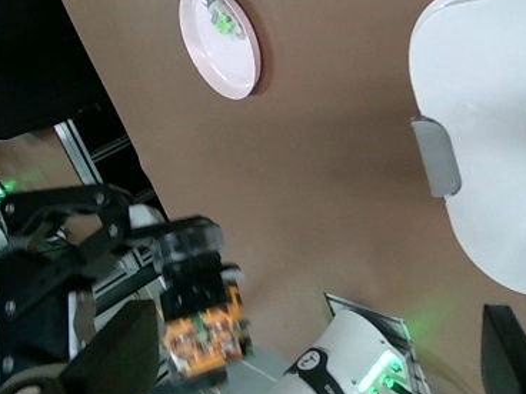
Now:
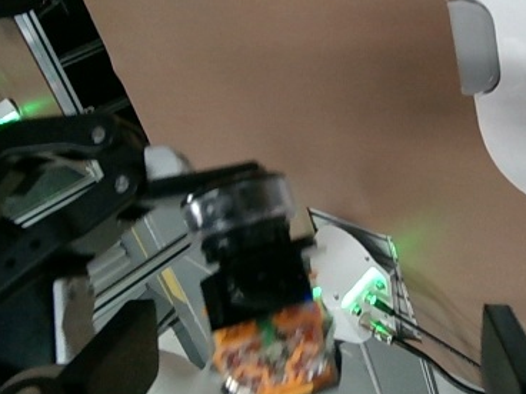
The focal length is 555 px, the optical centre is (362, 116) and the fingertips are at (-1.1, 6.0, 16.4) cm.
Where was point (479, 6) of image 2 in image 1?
[437, 125]
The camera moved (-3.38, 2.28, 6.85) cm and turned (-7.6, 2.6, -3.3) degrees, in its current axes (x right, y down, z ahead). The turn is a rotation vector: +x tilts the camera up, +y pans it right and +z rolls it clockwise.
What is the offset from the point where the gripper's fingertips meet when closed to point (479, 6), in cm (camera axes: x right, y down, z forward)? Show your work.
Match in image 1: (437, 125)
Lens distortion: small
Without the rotation = (437, 125) rotated by (7.6, -2.6, 3.3) degrees = (413, 55)
Parallax in x = 413 - 479 = -66 px
Pixels from centre = 413 - 362 = 51 px
Depth = (focal length · move right - pixels from centre · move ahead) / parallax = (555 · (-3.38) - 51 · 6.85) / (-66) = (-1875.9 - 349.35) / (-66) = -2225.25 / (-66) = 33.7 cm
Right of the camera = (x - centre x) · depth / focal length = (479 - 362) · 33.7 / 555 = 7.1 cm
Down from the camera = (y - centre y) · depth / focal length = (6 - 116) · 33.7 / 555 = -6.7 cm
Offset = (right, down, depth) - fingertips = (7.1, -6.7, 33.7) - (-1.1, 6.0, 16.4) = (8.2, -12.7, 17.3) cm
Between the fingers? no
